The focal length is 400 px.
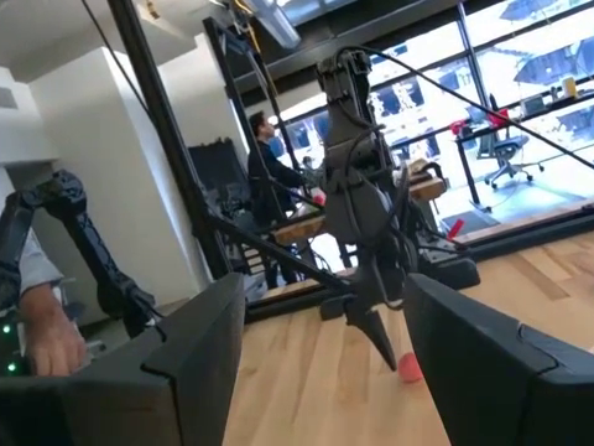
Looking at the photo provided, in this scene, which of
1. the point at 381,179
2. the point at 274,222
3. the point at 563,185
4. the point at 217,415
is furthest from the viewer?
the point at 563,185

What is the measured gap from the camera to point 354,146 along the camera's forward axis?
47.1 centimetres

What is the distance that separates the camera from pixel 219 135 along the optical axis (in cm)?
441.7

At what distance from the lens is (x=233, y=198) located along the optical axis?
7.447 feet

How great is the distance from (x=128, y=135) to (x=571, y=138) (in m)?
4.243

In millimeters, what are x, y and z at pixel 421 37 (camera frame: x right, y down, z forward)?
(1292, -1923, 4182)

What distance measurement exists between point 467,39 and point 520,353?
4776 millimetres

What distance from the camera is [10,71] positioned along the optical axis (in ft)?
12.826

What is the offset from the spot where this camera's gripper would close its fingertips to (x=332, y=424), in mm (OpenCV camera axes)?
(27, 195, 319)

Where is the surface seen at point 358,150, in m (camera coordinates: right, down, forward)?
(0.071, -0.084, 0.467)

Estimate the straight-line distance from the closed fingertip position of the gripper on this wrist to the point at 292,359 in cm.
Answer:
53.0

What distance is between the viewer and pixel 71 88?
13.066 ft

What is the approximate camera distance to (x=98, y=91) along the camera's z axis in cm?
394.6

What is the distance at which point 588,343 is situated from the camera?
0.408 metres

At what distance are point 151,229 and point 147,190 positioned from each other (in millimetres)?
403

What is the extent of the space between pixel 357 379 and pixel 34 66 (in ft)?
15.271

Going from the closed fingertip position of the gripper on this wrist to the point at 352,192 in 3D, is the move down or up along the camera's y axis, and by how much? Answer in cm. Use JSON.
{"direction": "up", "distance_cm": 4.9}

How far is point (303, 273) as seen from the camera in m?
0.783

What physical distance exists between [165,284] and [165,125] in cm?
367.5

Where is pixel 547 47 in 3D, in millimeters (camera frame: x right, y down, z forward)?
(2482, -1735, 3971)

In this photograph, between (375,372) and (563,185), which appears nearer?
(375,372)

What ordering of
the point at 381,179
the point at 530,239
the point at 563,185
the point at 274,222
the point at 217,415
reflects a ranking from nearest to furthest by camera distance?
1. the point at 217,415
2. the point at 381,179
3. the point at 530,239
4. the point at 274,222
5. the point at 563,185

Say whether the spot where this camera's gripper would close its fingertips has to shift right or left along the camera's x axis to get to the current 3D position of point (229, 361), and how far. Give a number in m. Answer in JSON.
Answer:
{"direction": "left", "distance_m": 0.025}

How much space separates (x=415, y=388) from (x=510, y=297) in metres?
0.217

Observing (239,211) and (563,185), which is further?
(563,185)

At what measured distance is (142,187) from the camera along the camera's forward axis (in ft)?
13.252

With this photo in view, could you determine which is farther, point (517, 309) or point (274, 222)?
point (274, 222)
